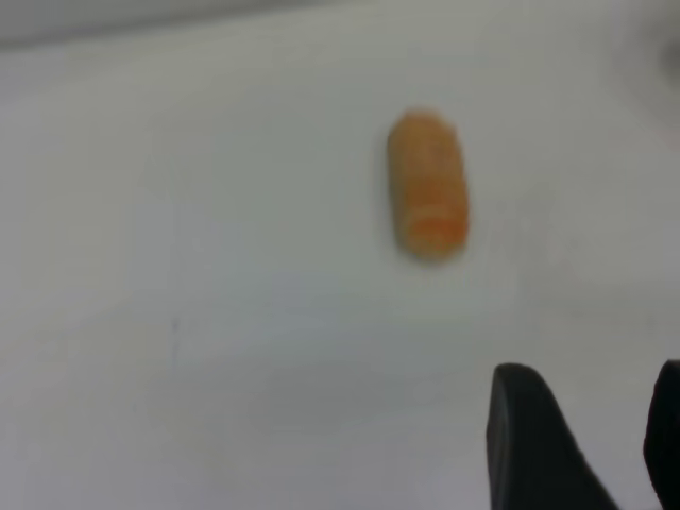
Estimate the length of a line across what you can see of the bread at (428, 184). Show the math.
Actual size ≈ 6.3 cm
Opposite edges: (390, 190), (464, 179)
Size in pixels = sqrt((464 - 390)^2 + (190 - 179)^2) = 75 px
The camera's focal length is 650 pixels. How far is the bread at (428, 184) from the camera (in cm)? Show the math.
Depth = focal length * actual size / size in pixels = 650 * 6.3 / 75 = 54.6 cm
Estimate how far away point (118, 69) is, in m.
0.68
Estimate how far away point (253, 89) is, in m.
0.66
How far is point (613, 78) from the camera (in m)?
0.65
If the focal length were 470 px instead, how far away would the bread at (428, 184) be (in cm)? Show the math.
Depth = focal length * actual size / size in pixels = 470 * 6.3 / 75 = 39.5 cm
